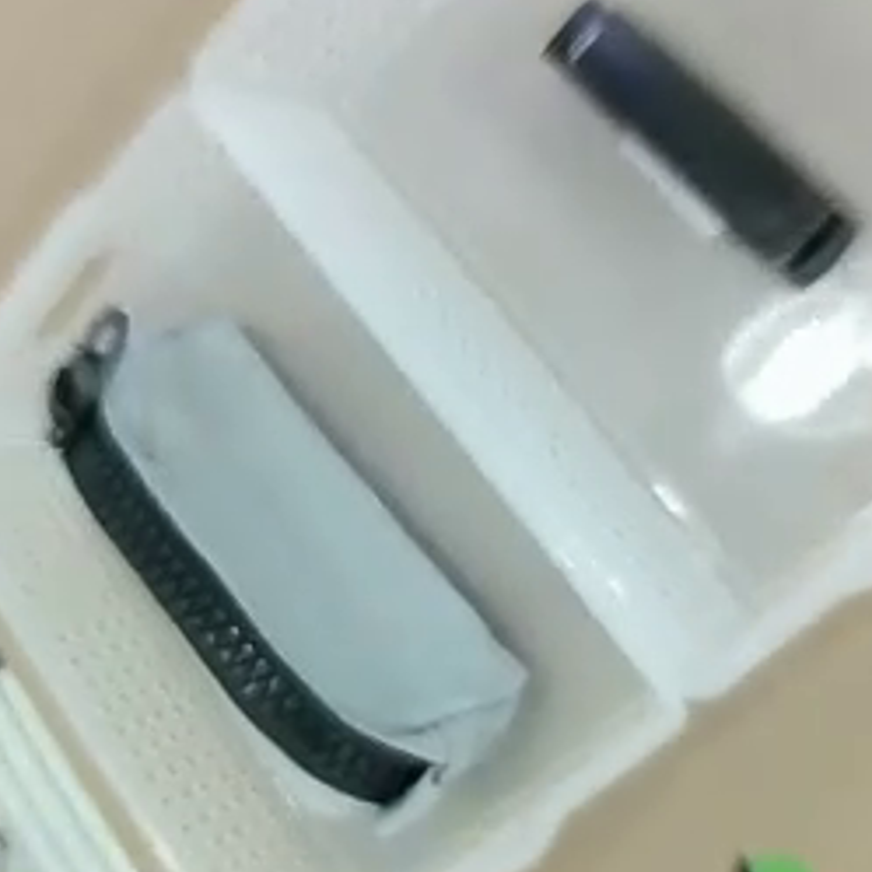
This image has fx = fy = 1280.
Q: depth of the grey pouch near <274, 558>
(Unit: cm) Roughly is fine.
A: The camera is 50cm from the grey pouch near <274, 558>.
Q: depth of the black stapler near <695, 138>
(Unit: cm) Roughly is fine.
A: The camera is 39cm from the black stapler near <695, 138>.
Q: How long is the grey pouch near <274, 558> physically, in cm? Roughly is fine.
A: 19cm or so.
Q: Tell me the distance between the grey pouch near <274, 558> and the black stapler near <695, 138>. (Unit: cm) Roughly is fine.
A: About 23cm, straight-line.
